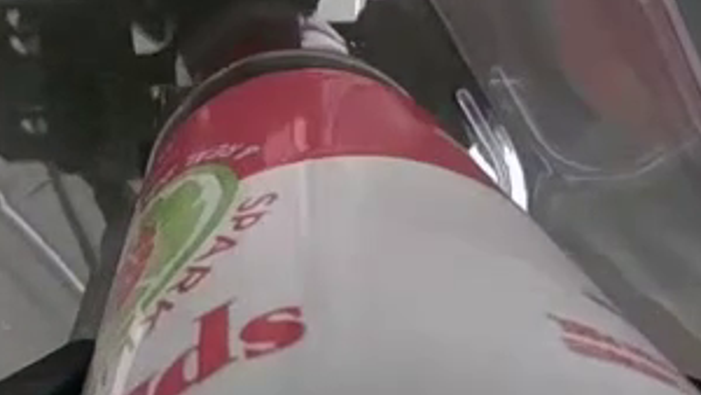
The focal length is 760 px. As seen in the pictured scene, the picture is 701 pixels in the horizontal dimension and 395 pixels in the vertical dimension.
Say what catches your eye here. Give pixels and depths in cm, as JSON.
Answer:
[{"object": "pink can", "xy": [407, 389], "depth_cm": 5.4}]

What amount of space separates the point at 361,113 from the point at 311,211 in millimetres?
24

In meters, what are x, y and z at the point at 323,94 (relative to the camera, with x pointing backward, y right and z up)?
(-0.103, -0.004, 0.014)

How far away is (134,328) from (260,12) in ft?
0.312

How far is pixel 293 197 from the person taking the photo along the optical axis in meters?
0.079

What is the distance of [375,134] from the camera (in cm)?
9.1

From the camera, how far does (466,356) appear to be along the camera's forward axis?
0.057 metres

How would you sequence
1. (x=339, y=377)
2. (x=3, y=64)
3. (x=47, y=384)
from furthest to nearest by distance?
(x=3, y=64) → (x=47, y=384) → (x=339, y=377)

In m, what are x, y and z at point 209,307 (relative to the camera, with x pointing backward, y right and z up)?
(-0.068, -0.013, -0.010)

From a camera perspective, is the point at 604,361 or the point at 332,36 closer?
the point at 604,361

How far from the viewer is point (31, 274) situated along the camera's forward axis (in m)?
0.155

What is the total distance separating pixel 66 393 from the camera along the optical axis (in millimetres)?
83

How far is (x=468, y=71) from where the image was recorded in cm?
17.3

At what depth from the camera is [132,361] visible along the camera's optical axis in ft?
0.224

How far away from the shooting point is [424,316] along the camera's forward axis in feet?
0.201

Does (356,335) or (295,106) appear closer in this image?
(356,335)

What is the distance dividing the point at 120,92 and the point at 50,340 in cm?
5.7
